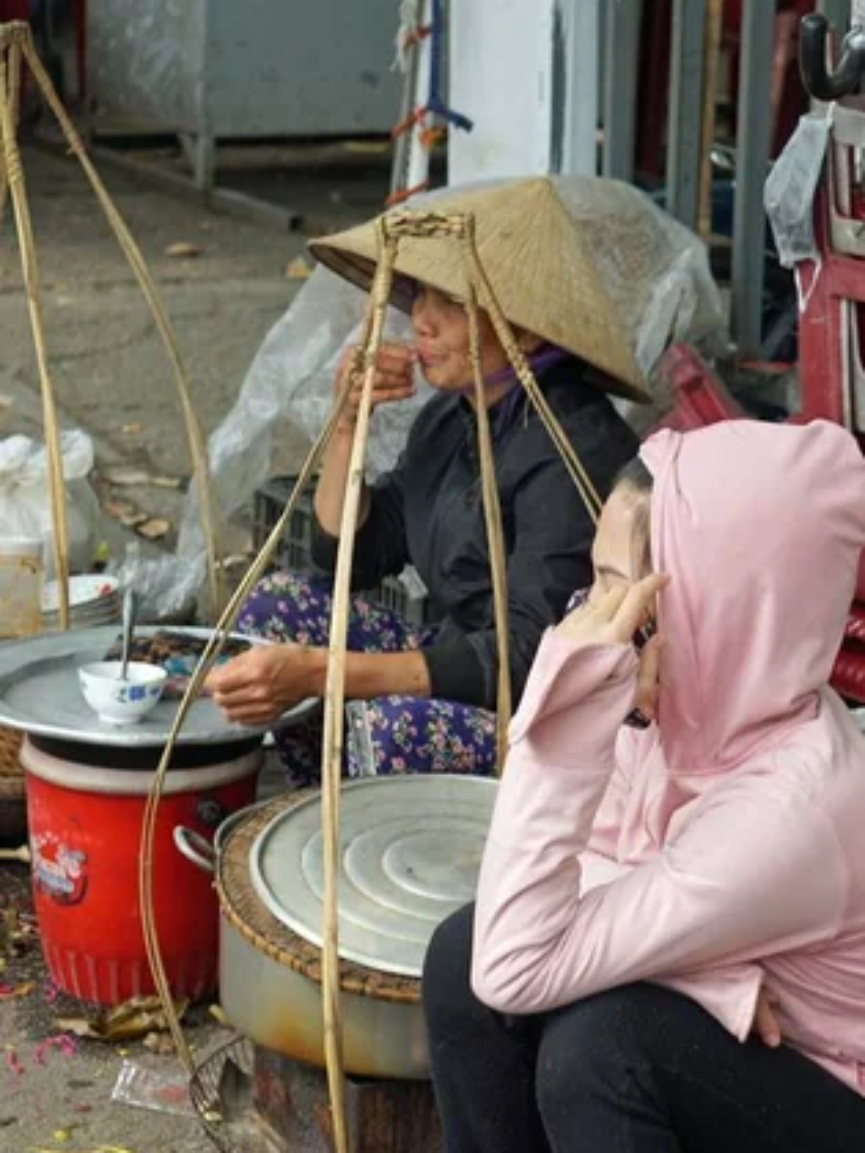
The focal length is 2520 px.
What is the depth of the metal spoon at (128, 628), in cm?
350.4
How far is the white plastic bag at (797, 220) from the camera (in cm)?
383.5
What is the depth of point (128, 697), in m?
3.428
